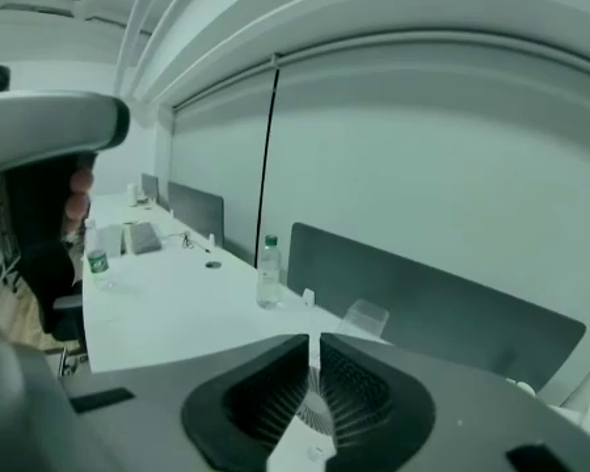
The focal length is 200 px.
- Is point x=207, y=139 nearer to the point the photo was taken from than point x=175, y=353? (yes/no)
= No
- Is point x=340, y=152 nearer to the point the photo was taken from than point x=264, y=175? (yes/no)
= Yes
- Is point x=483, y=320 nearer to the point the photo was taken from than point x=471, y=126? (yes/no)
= Yes
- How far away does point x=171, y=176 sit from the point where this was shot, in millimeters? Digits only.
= 2136
